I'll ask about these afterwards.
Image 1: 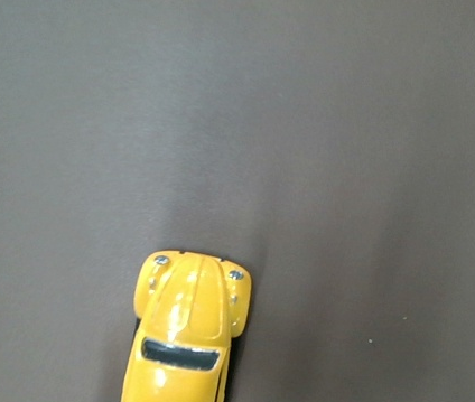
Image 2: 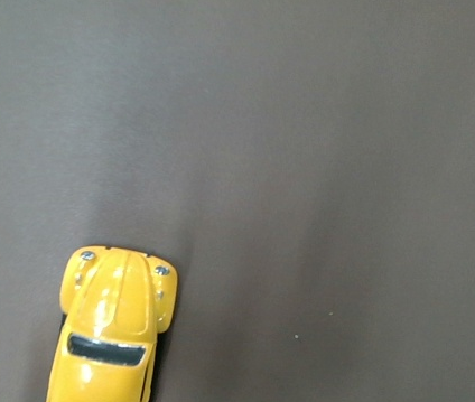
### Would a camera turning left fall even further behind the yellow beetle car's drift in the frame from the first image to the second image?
no

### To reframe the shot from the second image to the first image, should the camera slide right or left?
left

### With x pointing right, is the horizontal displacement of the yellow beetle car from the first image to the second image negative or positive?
negative

